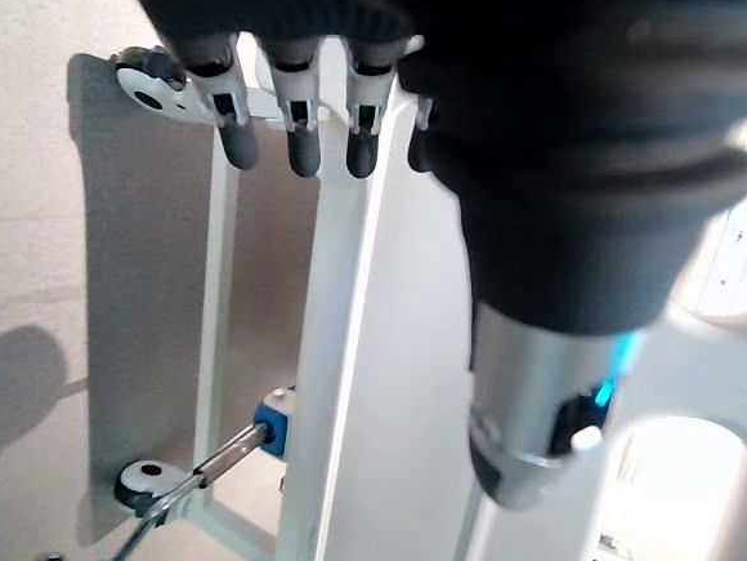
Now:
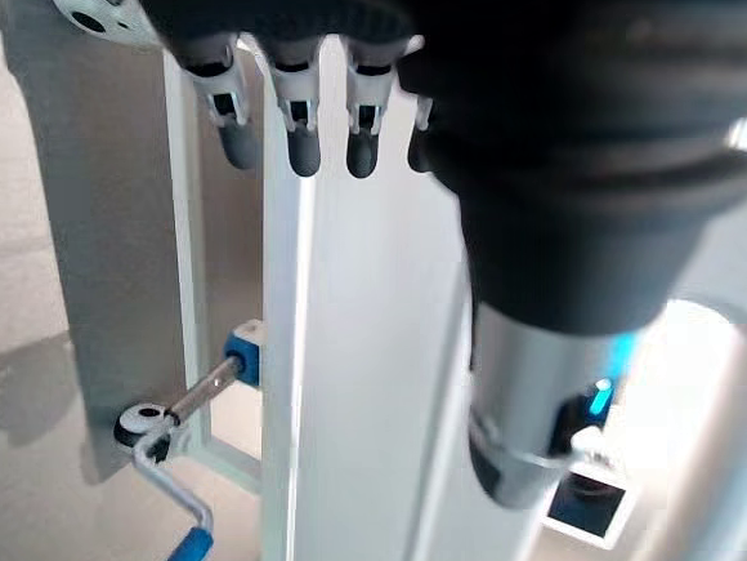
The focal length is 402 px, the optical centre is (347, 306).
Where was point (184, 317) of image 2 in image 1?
[203, 375]
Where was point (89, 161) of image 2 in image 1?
[131, 222]
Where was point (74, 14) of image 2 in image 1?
[136, 93]
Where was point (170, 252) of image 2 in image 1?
[192, 308]
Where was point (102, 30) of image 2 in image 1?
[159, 107]
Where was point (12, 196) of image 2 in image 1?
[56, 252]
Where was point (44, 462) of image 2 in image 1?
[41, 518]
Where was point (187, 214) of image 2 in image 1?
[219, 277]
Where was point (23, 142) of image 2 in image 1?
[75, 203]
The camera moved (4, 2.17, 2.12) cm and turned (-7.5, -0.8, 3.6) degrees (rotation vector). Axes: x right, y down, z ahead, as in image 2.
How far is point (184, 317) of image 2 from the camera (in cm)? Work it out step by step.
Match in image 1: (203, 375)
Lens distortion: small
Without the rotation = (203, 375) rotated by (7.5, 0.8, -3.6) degrees = (214, 330)
Parallax in x = 214 - 184 = 30 px
Pixels from centre = 214 - 347 = -133 px
Depth = (focal length × move right - pixels from centre × move ahead) / parallax = (402 × 4 - (-133) × 2.12) / 30 = (1608 - (-281.96)) / 30 = 1889.96 / 30 = 63.0 cm
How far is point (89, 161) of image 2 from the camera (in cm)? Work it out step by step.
Match in image 1: (131, 222)
Lens distortion: small
Without the rotation = (131, 222) rotated by (7.5, 0.8, -3.6) degrees = (124, 180)
Parallax in x = 124 - 89 = 35 px
Pixels from centre = 124 - 347 = -223 px
Depth = (focal length × move right - pixels from centre × move ahead) / parallax = (402 × 4 - (-223) × 2.12) / 35 = (1608 - (-472.76)) / 35 = 2080.76 / 35 = 59.5 cm
